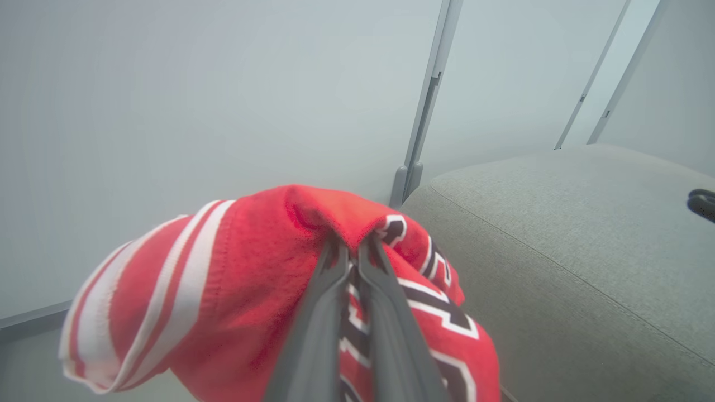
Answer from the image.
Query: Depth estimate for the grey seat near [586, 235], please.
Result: 14.5 inches.
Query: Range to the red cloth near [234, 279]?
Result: 3.5 inches.
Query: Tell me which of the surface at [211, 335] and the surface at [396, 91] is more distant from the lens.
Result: The surface at [396, 91].
